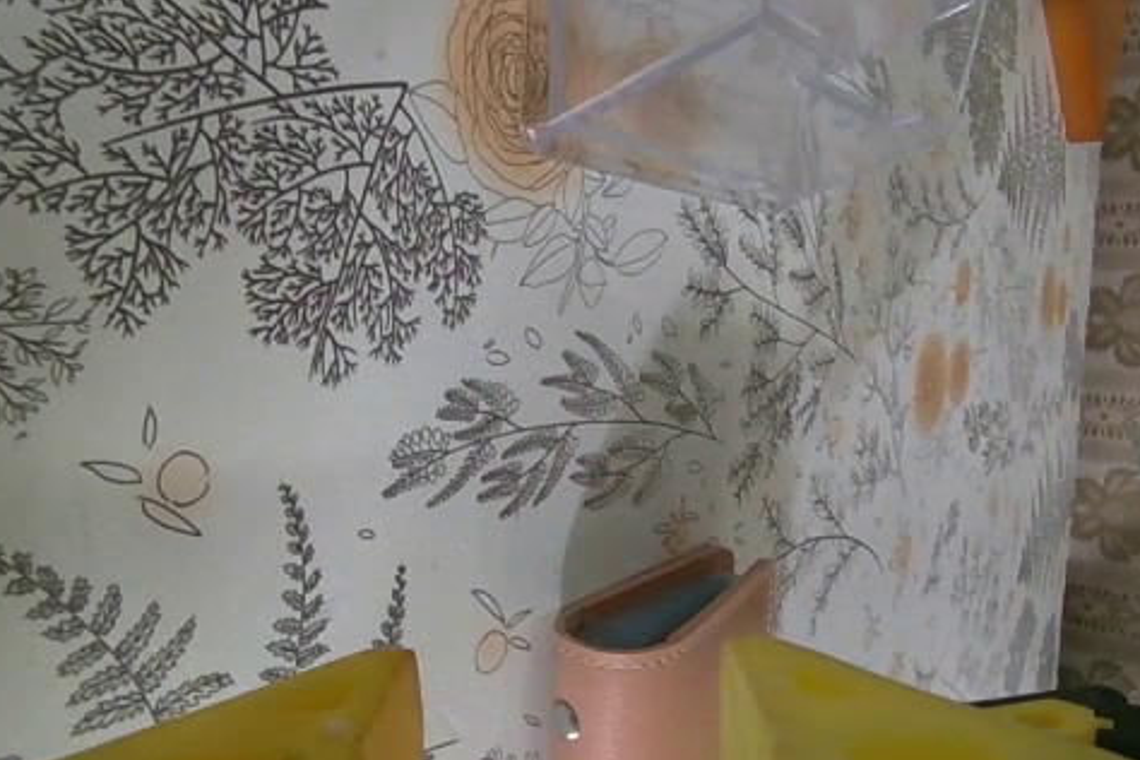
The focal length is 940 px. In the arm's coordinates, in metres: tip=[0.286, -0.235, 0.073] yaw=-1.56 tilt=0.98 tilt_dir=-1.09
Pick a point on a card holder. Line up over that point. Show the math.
Card holder: at (638, 645)
Where the gripper would land: (235, 584)
Offset right in the image: about 0.079 m
Offset up in the image: about -0.030 m
Image right, in the arm's axes = (cos(yaw), sin(yaw)) = (cos(-1.56), sin(-1.56)) = (0.011, -1.000)
Image up, in the arm's axes = (-sin(yaw), cos(yaw)) = (1.000, 0.011)
Move = offset right * image right + offset up * image up = 0.079 * (0.011, -1.000) + (-0.030) * (1.000, 0.011) = (-0.029, -0.079) m
Goal = tip + move = (0.286, -0.235) + (-0.029, -0.079) = (0.257, -0.314) m
Distance to move = sqrt((-0.029)^2 + (-0.079)^2) = 0.084 m
Lined up to begin with (within 0.02 m)? 0.084 >= 0.02, so no
